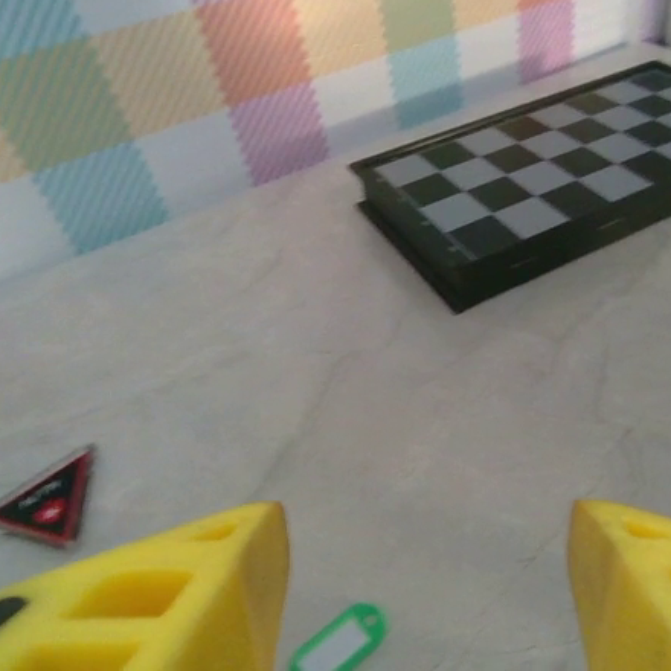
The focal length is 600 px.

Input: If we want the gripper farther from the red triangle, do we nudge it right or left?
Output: Right
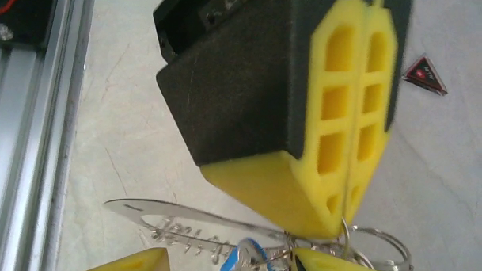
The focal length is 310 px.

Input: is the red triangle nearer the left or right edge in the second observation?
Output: Right
